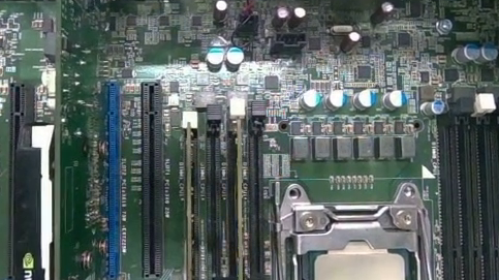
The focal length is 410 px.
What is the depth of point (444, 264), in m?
0.197
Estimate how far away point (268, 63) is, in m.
0.200
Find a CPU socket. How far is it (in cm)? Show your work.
Location: (356, 278)
Opposite edges: (273, 269), (434, 268)
Size in pixels = √((434 - 273)² + (269 - 268)²) = 161 px
Actual size ≈ 7.9 cm
Distance = focal length × actual size / size in pixels = 410 × 7.9 / 161 = 20.1 cm
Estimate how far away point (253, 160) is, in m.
0.195
